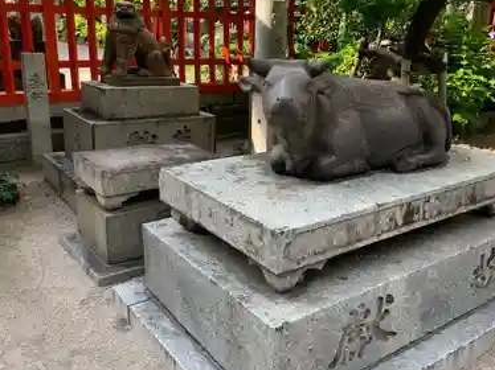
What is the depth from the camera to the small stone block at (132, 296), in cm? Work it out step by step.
Edge pixels: (115, 285), (128, 321)
Real size parallel to the image plane ≈ 24.3 cm
Size in the image = √((128 − 115)² + (321 − 285)²) = 38 px
Focal length ≈ 510 px
Depth = focal length × real size ÷ size in the image = 510 × 24.3 ÷ 38 = 326.1 cm
